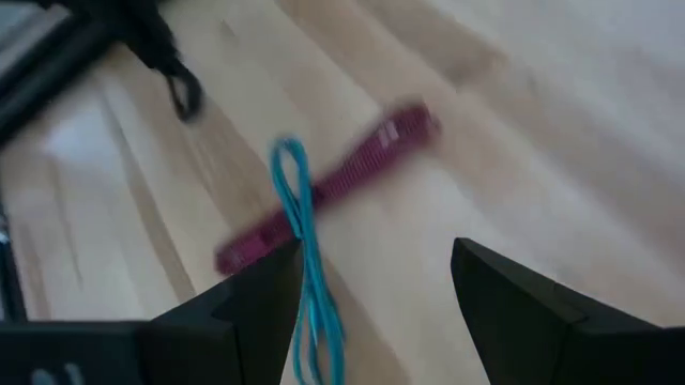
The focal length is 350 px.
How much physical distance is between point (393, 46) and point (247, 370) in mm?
242

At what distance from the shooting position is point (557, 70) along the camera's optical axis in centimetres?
21.0

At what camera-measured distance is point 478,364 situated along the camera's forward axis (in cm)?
17.5

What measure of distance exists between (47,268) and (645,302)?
0.415 meters

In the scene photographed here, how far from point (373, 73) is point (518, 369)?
218 millimetres

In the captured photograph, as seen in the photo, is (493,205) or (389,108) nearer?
(493,205)

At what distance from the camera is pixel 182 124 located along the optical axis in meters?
0.294

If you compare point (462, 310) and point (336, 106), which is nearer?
point (462, 310)

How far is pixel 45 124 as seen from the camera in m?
0.357

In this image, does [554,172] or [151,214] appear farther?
[151,214]

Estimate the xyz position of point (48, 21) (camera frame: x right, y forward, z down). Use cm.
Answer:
(-32.1, 36.9, -18.5)

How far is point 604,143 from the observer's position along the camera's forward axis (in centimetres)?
18.9

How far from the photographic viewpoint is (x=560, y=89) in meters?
0.205

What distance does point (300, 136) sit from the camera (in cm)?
25.3

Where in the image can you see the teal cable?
(305, 251)

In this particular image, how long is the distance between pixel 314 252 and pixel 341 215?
30 millimetres

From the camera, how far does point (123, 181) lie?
29.4cm

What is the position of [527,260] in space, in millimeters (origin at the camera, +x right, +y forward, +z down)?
(95, 183, 35)
